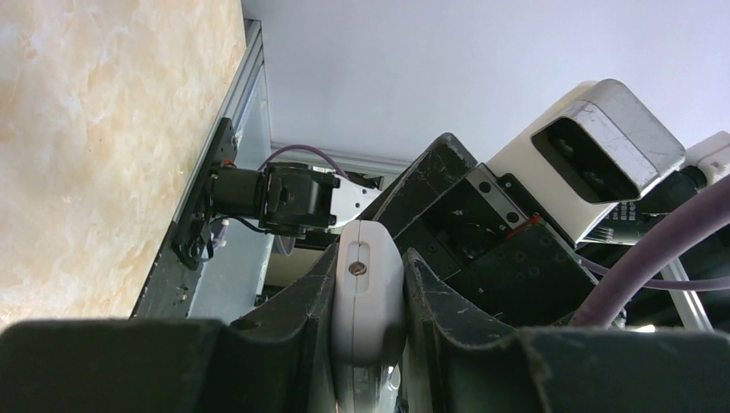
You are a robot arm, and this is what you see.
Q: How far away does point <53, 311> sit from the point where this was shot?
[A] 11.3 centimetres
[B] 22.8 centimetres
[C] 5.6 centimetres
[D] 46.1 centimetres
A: [B]
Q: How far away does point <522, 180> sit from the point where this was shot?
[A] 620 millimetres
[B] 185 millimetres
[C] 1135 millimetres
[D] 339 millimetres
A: [B]
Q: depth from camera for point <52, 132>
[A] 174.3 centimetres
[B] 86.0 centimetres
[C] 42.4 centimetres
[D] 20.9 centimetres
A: [D]
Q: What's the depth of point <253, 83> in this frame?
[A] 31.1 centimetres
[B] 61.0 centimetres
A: [B]
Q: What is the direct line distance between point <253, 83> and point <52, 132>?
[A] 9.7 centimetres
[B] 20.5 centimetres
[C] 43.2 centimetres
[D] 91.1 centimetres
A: [C]
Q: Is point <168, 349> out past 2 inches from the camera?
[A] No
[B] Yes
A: [A]
